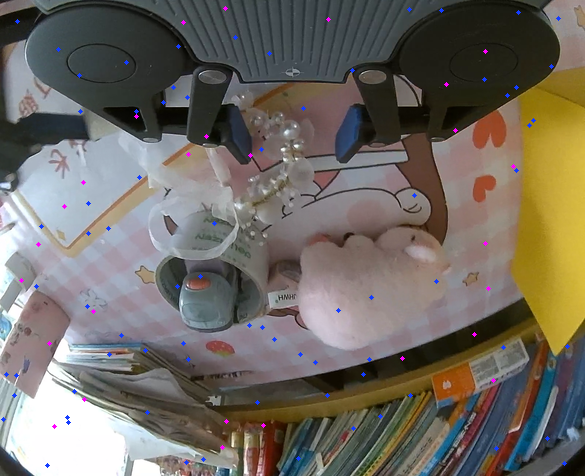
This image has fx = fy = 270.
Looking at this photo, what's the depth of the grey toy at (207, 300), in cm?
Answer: 16.9
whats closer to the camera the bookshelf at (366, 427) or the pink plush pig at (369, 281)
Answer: pink plush pig
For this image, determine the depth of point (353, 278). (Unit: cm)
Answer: 16.1
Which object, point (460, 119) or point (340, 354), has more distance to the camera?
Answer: point (340, 354)
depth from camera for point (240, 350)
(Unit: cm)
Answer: 31.4
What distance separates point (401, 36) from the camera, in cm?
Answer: 4.4
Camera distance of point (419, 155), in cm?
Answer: 16.6
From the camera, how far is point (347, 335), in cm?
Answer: 16.2
